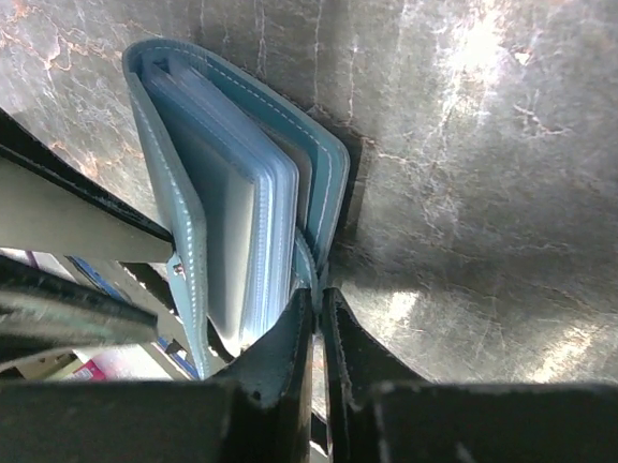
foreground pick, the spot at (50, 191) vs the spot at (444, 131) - the spot at (444, 131)
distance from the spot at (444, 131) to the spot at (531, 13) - 0.03 m
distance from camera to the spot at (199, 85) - 0.13 m
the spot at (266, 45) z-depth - 0.12 m
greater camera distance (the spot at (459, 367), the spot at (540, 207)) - the spot at (459, 367)
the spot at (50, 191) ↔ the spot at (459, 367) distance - 0.13 m
